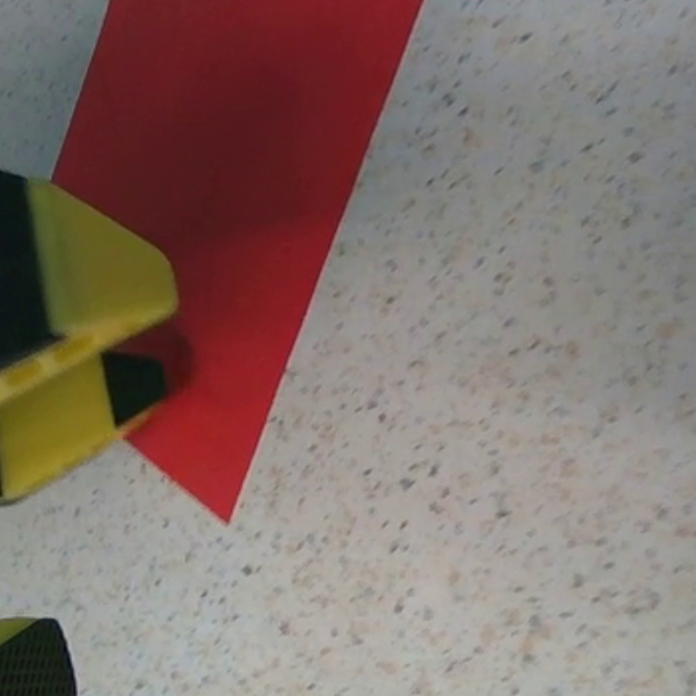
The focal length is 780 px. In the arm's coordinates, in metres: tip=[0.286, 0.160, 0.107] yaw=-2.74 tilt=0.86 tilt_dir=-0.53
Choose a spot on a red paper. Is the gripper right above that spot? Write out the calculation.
Red paper: pixel (237, 82)
Spot straight below the gripper: (694, 590)
Gap right in the picture ~ -0.155 m
Gap up in the picture ~ 0.179 m
Picture right, in the arm's axes = (cos(yaw), sin(yaw)) = (cos(-2.74), sin(-2.74)) = (-0.920, -0.391)
Picture up, in the arm's axes = (-sin(yaw), cos(yaw)) = (0.391, -0.920)
Move = gap right * picture right + gap up * picture up = -0.155 * (-0.920, -0.391) + 0.179 * (0.391, -0.920) = (0.213, -0.104) m
Target = tip + move = (0.286, 0.160) + (0.213, -0.104) = (0.499, 0.056) m
Distance to move = sqrt(0.213**2 + (-0.104)**2) = 0.237 m
Lined up (within 0.02 m)? 0.237 >= 0.02, so no
